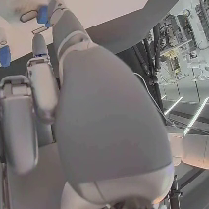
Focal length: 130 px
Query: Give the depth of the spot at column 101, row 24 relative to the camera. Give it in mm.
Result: around 247 mm
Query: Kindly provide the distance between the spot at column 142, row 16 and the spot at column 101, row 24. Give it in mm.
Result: around 125 mm
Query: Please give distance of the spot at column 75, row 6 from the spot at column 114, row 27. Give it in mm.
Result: around 164 mm
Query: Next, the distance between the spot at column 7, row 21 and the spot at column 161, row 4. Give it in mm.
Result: around 321 mm
